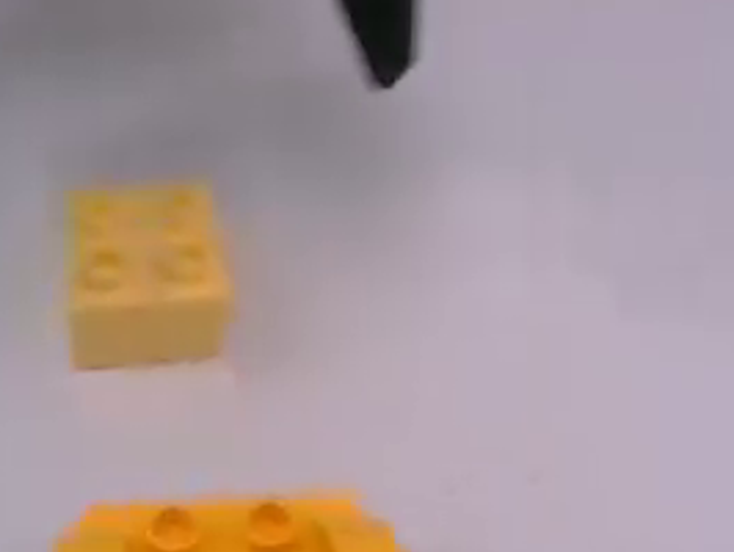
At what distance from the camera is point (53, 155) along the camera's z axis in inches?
10.71

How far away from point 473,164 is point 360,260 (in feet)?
0.16

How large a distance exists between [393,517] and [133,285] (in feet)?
0.23

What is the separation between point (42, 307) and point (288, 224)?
63mm

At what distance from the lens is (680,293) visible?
0.27 meters

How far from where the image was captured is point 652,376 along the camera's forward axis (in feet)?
0.81

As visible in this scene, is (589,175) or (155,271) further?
(589,175)

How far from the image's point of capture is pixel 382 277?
0.841 feet

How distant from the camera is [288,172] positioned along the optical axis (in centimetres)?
27.9

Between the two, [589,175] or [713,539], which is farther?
[589,175]

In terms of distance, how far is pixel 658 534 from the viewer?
21.6cm

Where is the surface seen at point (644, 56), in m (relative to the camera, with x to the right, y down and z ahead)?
(0.078, -0.062, 0.334)

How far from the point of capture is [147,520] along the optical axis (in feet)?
0.57

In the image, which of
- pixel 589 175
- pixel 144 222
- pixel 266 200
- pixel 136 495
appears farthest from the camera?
pixel 589 175

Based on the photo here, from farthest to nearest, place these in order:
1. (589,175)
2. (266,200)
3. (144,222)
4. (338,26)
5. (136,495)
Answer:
(338,26) → (589,175) → (266,200) → (144,222) → (136,495)

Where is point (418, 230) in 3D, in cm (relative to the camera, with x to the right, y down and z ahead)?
(1.2, -1.0, 27.0)

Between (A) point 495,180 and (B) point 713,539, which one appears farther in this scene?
(A) point 495,180

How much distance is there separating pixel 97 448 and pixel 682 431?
0.12m

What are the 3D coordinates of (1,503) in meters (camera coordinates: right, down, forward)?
(-0.070, 0.044, 0.199)

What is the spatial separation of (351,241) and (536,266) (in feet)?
0.14

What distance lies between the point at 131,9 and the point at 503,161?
0.12 m

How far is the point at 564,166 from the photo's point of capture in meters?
0.29

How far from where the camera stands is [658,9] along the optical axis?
35.4 centimetres
